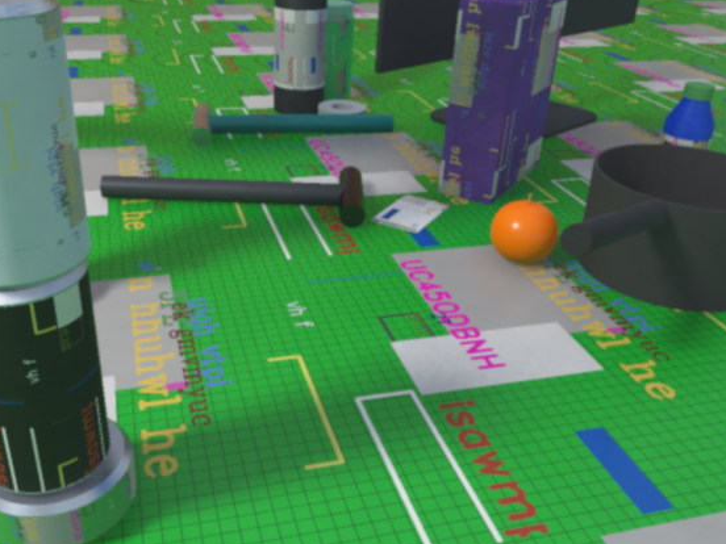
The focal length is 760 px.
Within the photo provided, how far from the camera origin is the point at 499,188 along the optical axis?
2.847 ft

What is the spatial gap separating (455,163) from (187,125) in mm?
411

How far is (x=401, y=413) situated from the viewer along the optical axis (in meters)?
0.523

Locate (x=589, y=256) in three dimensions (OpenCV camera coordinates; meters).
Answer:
(0.211, -0.014, 0.718)

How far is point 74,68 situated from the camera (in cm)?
129.9

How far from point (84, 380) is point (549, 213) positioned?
0.473m

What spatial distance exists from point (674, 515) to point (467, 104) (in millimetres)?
494

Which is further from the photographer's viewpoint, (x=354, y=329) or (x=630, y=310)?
(x=630, y=310)

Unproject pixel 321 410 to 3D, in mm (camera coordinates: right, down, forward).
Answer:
(-29, 95, 519)

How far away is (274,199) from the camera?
812mm

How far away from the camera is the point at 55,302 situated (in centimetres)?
34.2

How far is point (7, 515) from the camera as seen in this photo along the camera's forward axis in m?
0.380

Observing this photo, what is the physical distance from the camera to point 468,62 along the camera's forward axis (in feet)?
2.637

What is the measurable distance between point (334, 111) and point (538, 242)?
478 mm

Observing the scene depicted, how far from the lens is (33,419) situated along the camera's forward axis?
1.183 feet

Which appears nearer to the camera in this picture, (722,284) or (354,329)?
(354,329)
